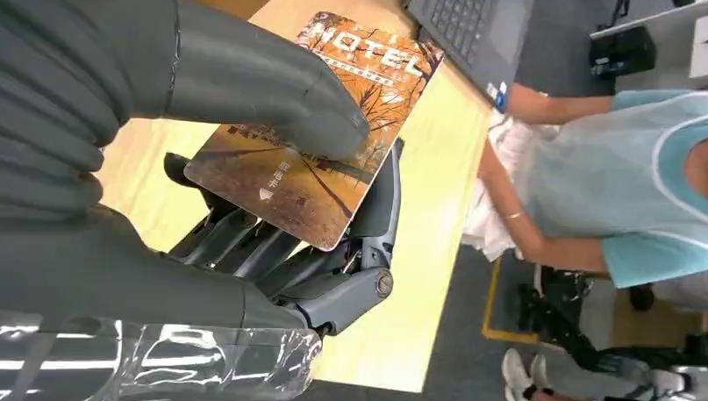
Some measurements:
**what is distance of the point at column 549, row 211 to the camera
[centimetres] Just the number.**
82.1

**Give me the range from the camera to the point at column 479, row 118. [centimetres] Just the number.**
56.9

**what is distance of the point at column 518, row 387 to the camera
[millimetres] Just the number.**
1778

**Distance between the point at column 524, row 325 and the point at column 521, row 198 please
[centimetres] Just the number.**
123.8

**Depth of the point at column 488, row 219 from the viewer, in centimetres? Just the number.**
84.5

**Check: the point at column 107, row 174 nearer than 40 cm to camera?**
Yes

